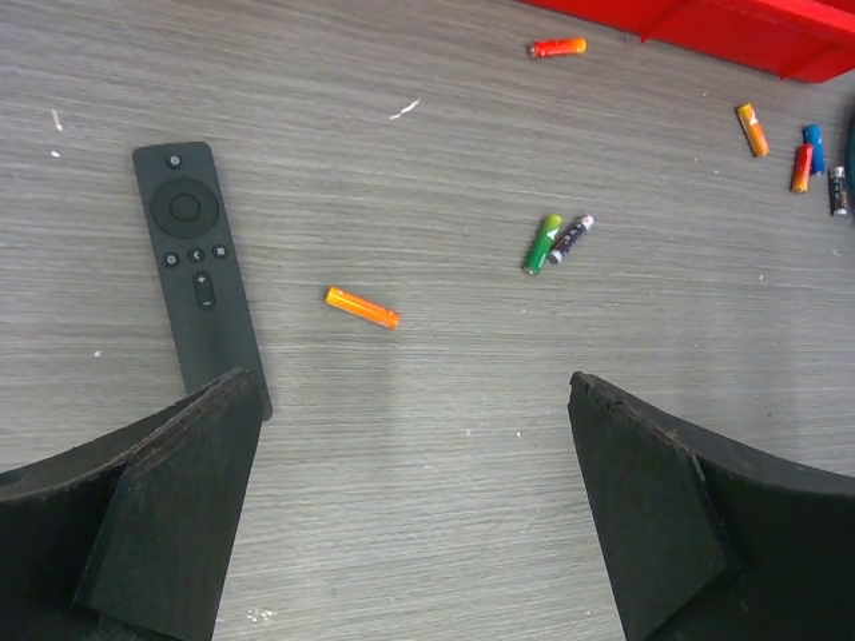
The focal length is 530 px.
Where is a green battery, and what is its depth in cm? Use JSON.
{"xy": [543, 243], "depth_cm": 33.7}
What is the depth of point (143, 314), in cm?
26.4
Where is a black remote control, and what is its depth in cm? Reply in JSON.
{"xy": [198, 274], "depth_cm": 26.2}
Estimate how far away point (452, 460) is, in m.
0.312
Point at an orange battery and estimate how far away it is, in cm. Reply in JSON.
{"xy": [362, 307], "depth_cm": 29.4}
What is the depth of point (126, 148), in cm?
26.9
